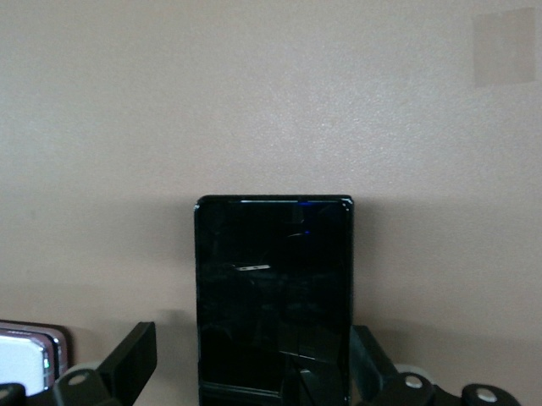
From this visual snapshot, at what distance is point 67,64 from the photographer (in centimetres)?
15.5

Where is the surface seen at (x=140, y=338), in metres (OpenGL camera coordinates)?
(-0.055, -0.054, -0.134)

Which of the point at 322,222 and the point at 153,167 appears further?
the point at 153,167

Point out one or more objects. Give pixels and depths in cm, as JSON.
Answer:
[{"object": "longer black slab phone", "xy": [273, 296], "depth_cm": 13.8}, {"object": "small white-lavender phone", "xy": [30, 358], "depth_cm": 16.2}]

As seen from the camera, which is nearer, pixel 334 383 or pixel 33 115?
pixel 334 383

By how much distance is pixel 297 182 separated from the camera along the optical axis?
0.147m

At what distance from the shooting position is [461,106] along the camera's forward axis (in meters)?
0.135

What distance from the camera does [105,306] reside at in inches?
6.55

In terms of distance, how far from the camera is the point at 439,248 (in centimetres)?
14.1

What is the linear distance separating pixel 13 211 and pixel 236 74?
13.5 centimetres

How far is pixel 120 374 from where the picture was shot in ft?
0.383

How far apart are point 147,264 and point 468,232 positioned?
14.8 centimetres

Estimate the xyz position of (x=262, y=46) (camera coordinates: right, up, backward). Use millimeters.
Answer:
(-5, 70, -143)

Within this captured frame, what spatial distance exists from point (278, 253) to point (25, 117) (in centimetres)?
14.2

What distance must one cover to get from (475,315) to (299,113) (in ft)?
0.385

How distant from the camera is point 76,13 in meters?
0.151

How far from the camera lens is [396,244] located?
143 mm
